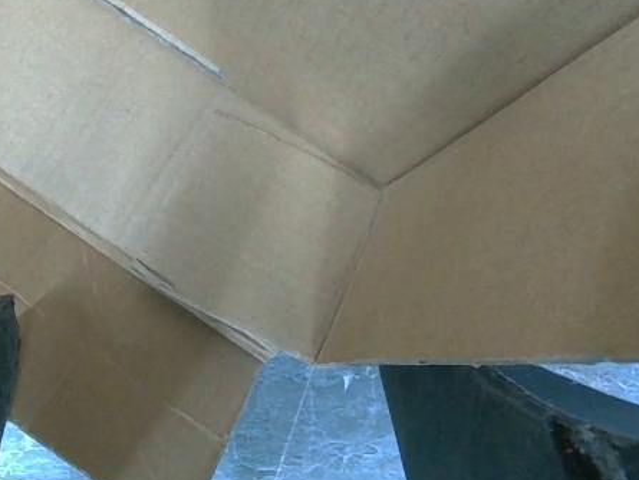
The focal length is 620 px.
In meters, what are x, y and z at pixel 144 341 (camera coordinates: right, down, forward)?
(-0.046, 0.027, 0.159)

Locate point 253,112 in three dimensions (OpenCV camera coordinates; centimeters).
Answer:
(-1.9, -3.6, 17.5)

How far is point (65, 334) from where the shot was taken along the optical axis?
0.150 meters

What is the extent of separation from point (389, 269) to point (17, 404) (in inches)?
3.63

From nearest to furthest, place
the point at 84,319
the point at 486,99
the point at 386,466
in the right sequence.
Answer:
the point at 486,99 → the point at 84,319 → the point at 386,466

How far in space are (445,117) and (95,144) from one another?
92 millimetres

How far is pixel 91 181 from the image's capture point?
6.52 inches

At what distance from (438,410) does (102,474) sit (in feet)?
0.256

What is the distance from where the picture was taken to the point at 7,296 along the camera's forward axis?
0.438 ft

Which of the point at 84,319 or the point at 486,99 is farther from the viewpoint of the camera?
the point at 84,319

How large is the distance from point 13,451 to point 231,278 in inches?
3.33

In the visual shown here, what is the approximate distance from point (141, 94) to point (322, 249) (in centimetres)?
6.7

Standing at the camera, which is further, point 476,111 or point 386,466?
point 386,466

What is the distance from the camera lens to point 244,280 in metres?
0.167

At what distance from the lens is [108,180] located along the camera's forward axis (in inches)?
6.54

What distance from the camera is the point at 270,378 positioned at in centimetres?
18.8

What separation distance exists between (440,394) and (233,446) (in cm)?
9.0

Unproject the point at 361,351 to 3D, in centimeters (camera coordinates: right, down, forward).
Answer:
(0.8, 2.4, 13.6)

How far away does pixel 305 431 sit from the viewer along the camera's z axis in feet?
0.620

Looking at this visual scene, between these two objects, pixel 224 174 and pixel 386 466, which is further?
pixel 386 466

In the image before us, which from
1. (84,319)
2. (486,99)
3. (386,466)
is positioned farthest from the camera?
(386,466)

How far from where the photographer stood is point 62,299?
0.504ft

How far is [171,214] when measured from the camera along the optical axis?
16.7cm
